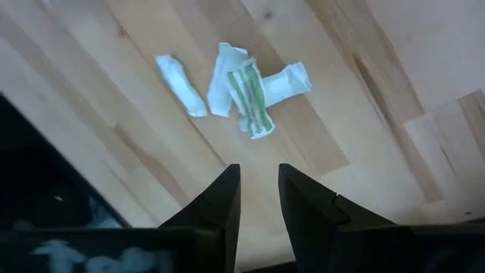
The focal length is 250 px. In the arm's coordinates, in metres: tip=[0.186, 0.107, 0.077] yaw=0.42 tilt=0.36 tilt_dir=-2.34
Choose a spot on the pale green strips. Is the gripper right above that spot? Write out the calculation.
Pale green strips: pixel (236, 89)
Where the gripper would land: (296, 108)
Gap right in the picture ≈ -0.042 m
Gap up in the picture ≈ 0.013 m
Picture right, in the arm's axes = (cos(yaw), sin(yaw)) = (cos(0.42), sin(0.42)) = (0.913, 0.408)
Picture up, in the arm's axes = (-sin(yaw), cos(yaw)) = (-0.408, 0.913)
Move = gap right × picture right + gap up × picture up = -0.042 × (0.913, 0.408) + 0.013 × (-0.408, 0.913) = (-0.044, -0.005) m
Target = tip + move = (0.186, 0.107) + (-0.044, -0.005) = (0.142, 0.102) m
Distance to move = √((-0.044)² + (-0.005)²) = 0.044 m
Lined up (within 0.02 m)? 0.044 ≥ 0.02, so no
